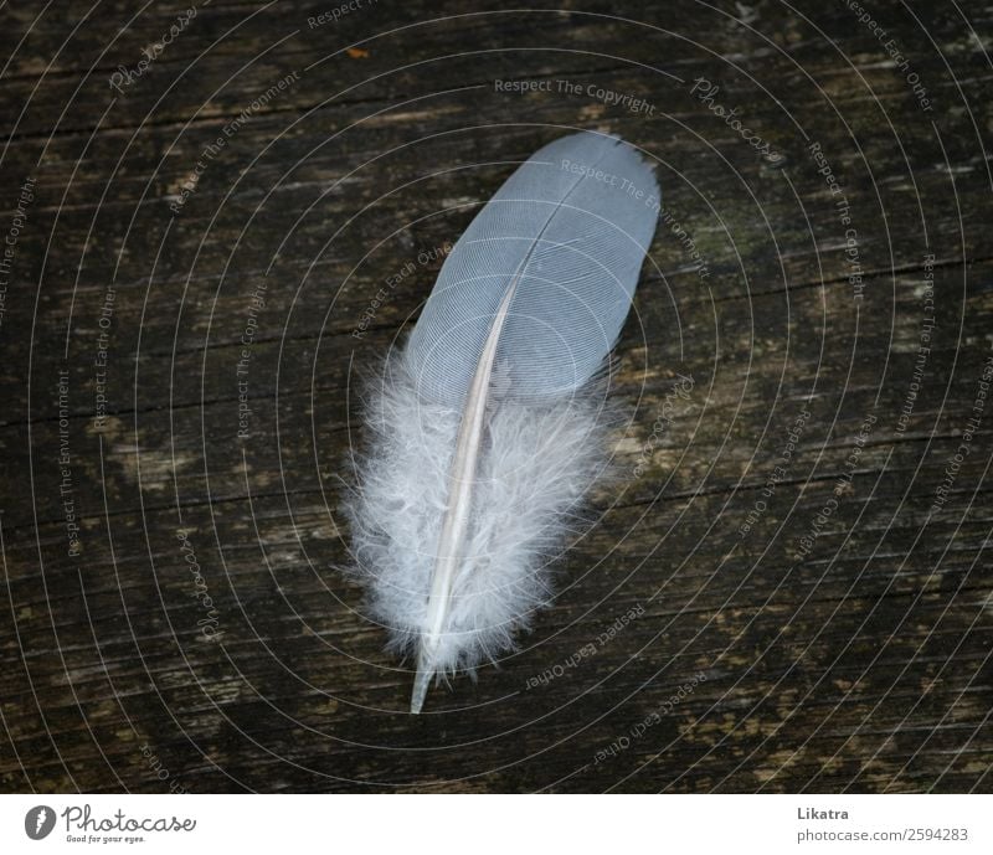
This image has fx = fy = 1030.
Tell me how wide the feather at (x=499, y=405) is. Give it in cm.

Close to 2.5 centimetres.

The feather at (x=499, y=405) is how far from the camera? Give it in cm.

Maybe 10.9 centimetres.

